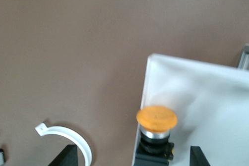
For alignment with the button at pixel (157, 120), what lateral step should the arm take, in centimeters?
Answer: Right 1.9 centimetres.
How far does the hand need to go straight ahead to be even with the button at pixel (157, 120), in centimeters?
Answer: 1.9 centimetres.
